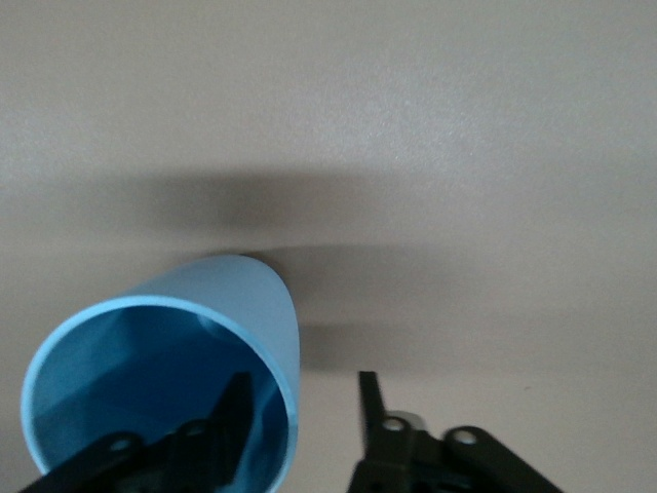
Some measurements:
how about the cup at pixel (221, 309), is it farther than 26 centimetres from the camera Nope.
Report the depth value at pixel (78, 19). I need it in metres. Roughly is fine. 0.18 metres.
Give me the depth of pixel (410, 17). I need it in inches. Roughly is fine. 7 inches.
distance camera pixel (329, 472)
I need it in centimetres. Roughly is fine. 23 centimetres.
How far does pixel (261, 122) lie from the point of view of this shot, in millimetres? 193 millimetres.
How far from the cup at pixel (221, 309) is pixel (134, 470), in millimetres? 47 millimetres.
